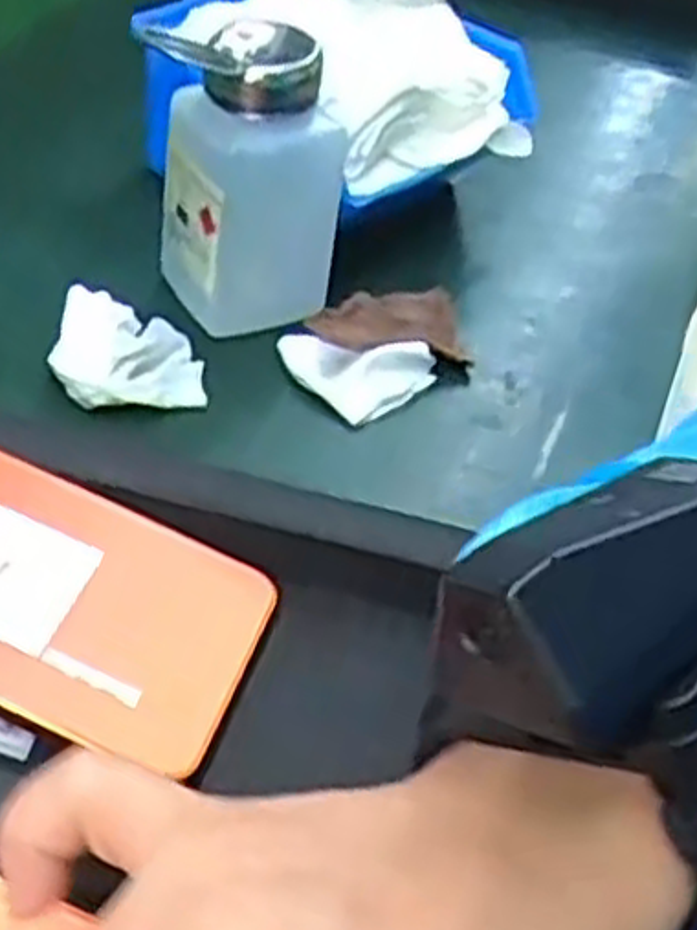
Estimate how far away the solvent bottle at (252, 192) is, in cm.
44.1
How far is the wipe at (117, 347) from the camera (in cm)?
43.8
